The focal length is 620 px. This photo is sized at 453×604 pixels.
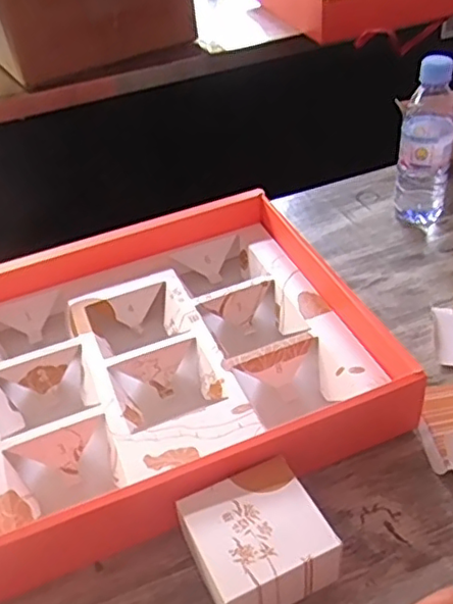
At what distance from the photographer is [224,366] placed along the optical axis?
0.550m

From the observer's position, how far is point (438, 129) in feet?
2.354

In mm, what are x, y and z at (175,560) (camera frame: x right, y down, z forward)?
(-38, 195, 454)

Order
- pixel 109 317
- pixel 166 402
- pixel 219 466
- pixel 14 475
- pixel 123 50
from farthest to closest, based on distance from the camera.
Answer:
pixel 123 50 > pixel 109 317 > pixel 166 402 > pixel 14 475 > pixel 219 466

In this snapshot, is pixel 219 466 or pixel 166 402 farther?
pixel 166 402

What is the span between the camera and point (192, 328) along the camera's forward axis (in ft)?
1.961

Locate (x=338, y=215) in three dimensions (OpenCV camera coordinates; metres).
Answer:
(0.141, -0.106, 0.788)

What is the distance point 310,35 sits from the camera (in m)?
1.058

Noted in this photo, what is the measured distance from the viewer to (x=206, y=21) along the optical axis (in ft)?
6.812

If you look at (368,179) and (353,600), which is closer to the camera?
(353,600)

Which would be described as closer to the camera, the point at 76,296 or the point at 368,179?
the point at 76,296

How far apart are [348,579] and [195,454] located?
0.484 feet

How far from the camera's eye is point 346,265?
0.699m

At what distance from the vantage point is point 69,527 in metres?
0.427

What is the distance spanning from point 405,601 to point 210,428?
19.5 cm

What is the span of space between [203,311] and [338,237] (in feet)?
0.723

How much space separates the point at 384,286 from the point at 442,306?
2.80 inches

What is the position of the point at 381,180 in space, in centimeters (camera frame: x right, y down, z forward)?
(20.8, -16.0, 84.0)

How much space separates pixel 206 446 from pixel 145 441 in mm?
51

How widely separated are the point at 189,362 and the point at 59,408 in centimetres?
12.9

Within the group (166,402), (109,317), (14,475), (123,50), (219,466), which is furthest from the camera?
(123,50)

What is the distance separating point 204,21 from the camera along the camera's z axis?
6.854ft

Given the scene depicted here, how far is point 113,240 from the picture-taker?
0.704 m
